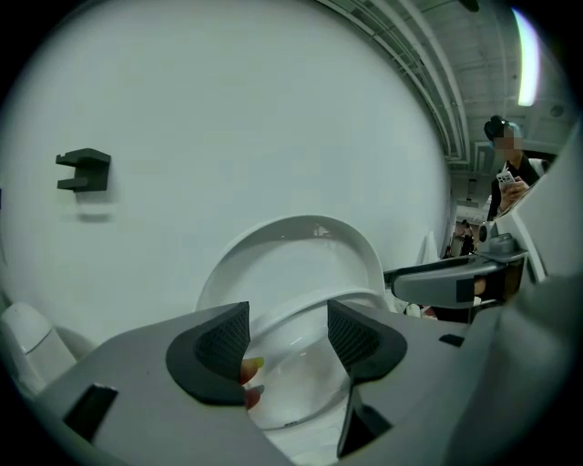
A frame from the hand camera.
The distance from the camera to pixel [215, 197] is 25.0 cm.
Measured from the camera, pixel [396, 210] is 45.1 cm away.
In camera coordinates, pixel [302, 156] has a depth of 32.2 cm.
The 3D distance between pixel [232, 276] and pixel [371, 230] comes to 40.7 cm.
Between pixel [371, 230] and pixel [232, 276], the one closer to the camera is pixel [232, 276].
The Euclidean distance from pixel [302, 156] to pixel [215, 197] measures 23.2 cm.
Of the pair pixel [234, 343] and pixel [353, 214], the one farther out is pixel [353, 214].
